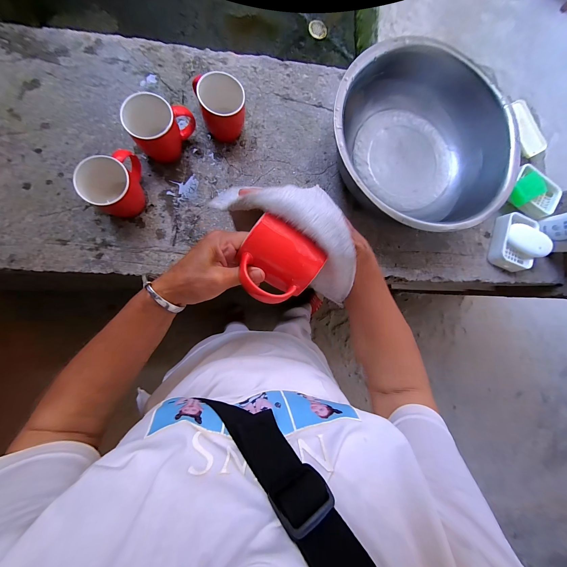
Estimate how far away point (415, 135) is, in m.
0.421
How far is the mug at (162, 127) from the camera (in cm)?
43.0
